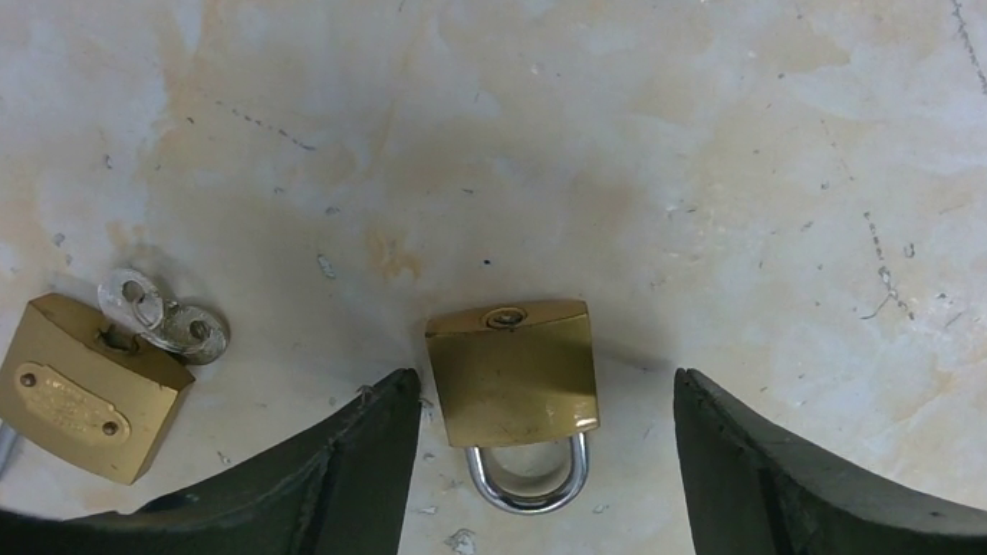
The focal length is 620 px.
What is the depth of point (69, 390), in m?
0.134
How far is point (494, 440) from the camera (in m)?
0.146
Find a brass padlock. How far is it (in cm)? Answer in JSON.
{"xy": [88, 391], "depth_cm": 13.4}
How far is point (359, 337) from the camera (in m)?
0.148
